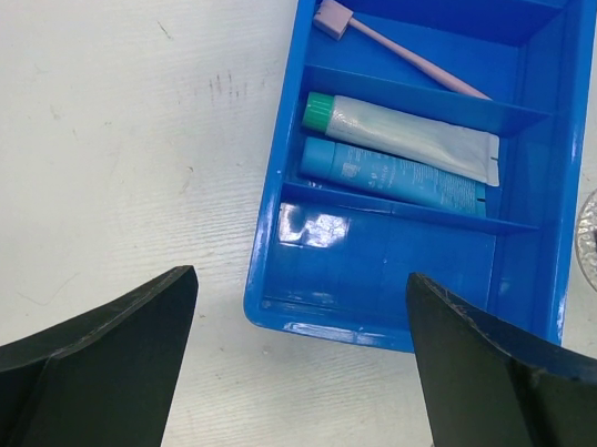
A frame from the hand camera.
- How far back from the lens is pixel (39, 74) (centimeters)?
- Roughly 34.7 cm from the viewpoint.
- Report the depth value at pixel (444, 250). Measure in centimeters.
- Roughly 34.6 cm.
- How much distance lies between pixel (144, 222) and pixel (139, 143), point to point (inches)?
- approx 2.4 in
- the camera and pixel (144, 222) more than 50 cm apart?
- No.
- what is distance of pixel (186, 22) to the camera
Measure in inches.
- Somewhere near 14.1 in.
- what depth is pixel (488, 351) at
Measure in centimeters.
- Close to 7.9 cm.
